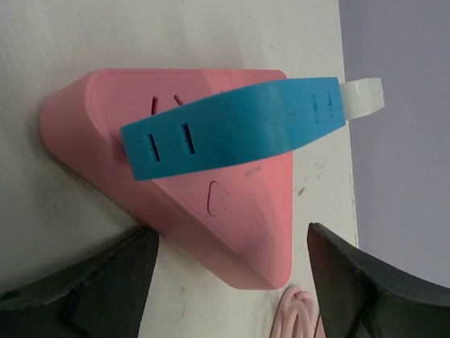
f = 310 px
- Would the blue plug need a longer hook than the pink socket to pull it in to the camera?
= no
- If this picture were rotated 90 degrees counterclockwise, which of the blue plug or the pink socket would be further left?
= the blue plug
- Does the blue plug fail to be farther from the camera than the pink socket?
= yes
